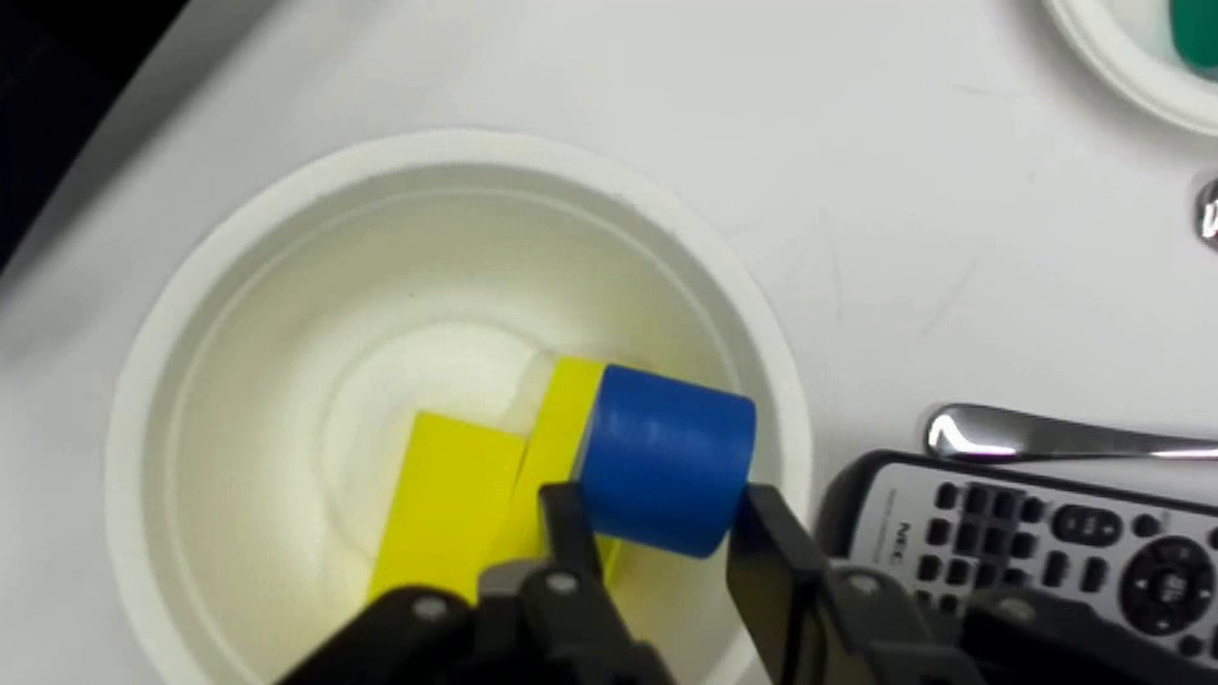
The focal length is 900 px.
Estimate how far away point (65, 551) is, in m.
0.243
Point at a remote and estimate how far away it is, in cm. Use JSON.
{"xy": [957, 526], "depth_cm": 24.8}
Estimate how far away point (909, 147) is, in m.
0.253
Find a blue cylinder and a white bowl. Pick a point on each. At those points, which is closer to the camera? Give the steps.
Blue cylinder: pixel (667, 437), depth ≈ 16.7 cm
White bowl: pixel (454, 255), depth ≈ 23.1 cm
Compare the depths: 16.7 < 23.1
Closer to the camera: blue cylinder
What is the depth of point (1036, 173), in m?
0.258
